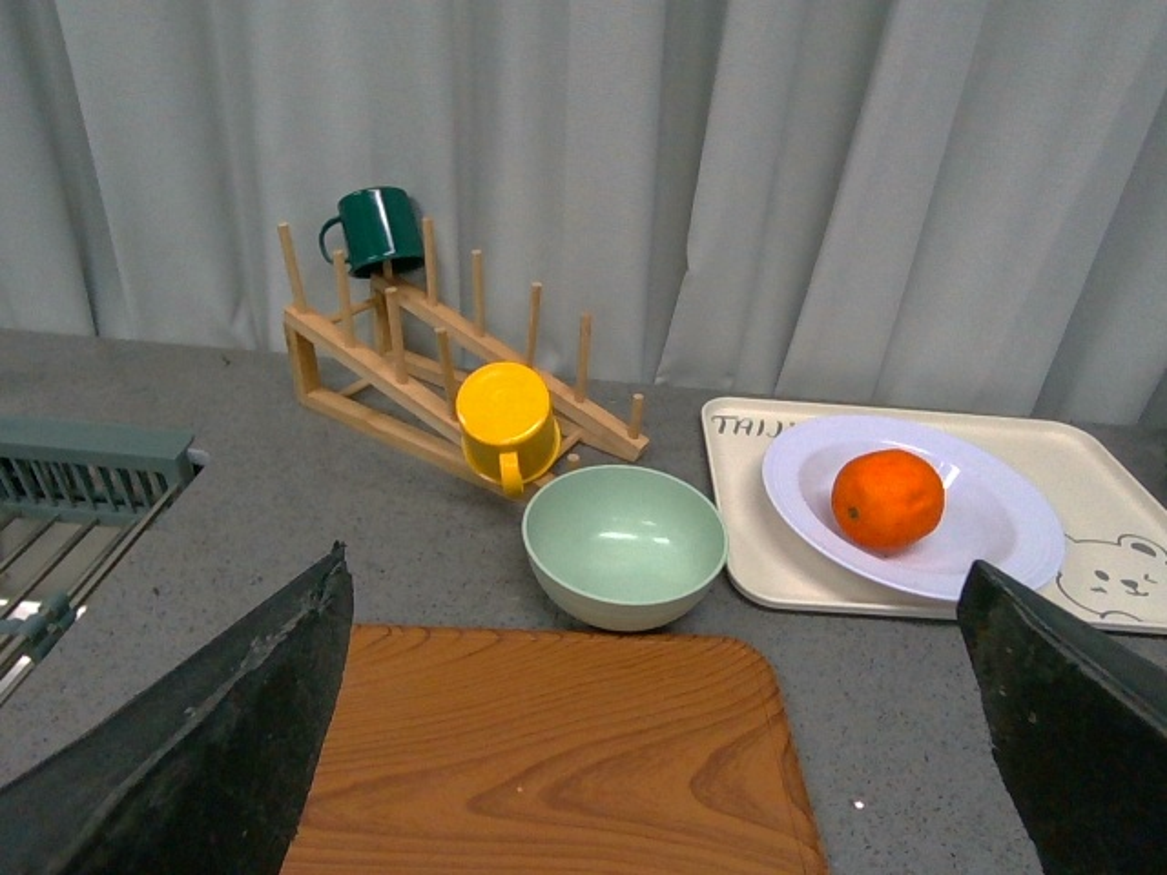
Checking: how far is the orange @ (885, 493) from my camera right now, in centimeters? 51.6
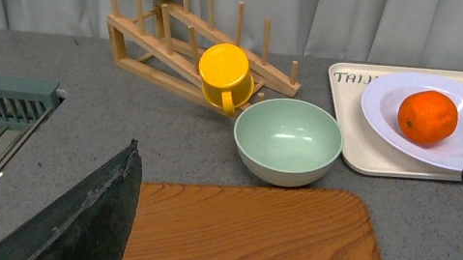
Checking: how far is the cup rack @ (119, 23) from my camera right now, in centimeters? 63.3
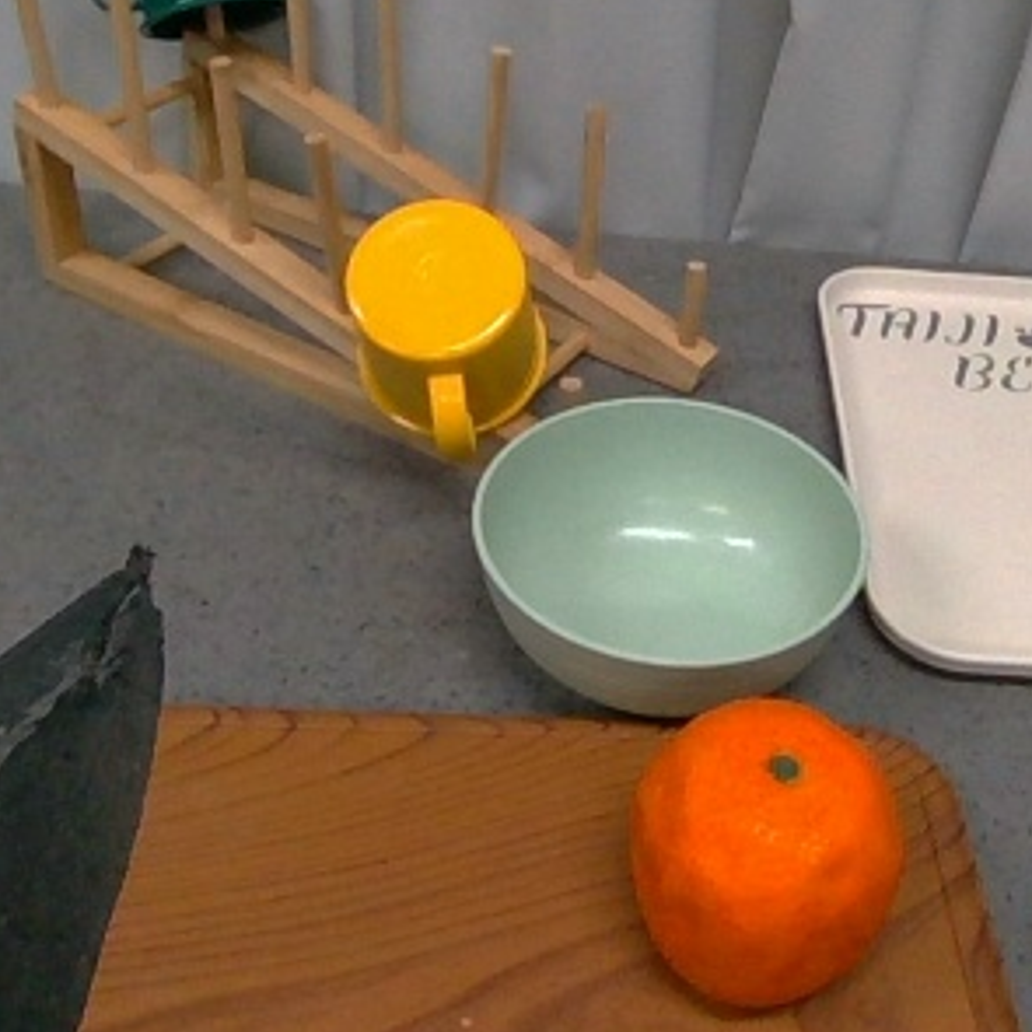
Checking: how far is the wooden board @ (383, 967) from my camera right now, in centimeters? 38.7
